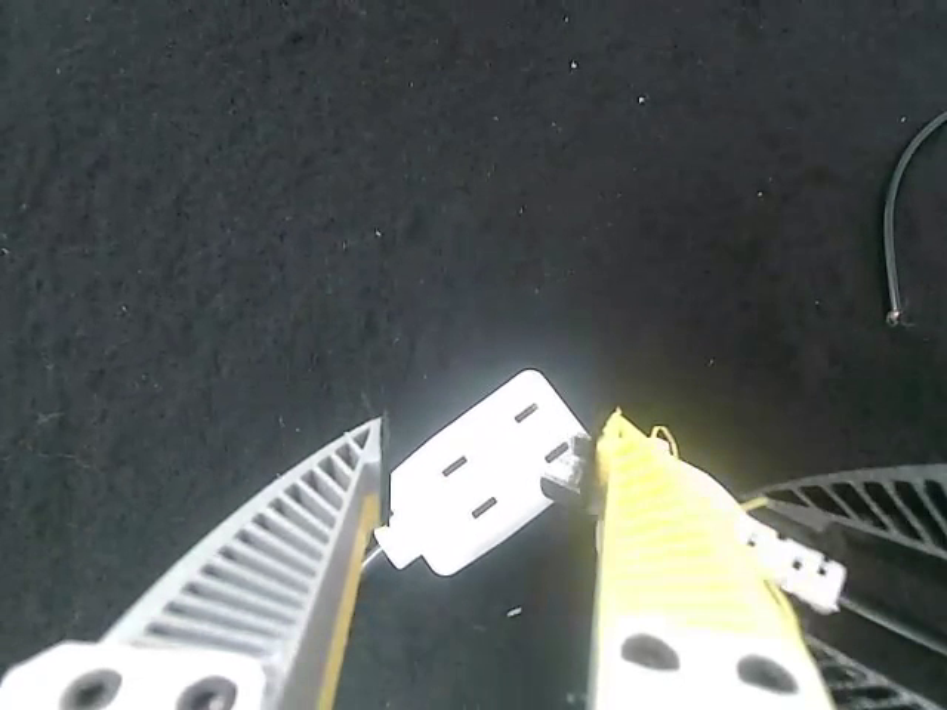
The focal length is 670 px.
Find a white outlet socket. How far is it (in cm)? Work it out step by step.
Position in the image: (474, 496)
Endpoints: (439, 430), (515, 533)
Size in pixels = sqrt((515 - 439)^2 + (533 - 430)^2) = 128 px
Real size: about 3.1 cm
Depth = focal length * real size / size in pixels = 670 * 3.1 / 128 = 16.2 cm
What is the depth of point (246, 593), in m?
0.086
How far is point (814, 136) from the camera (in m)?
0.212
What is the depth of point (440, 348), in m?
0.188
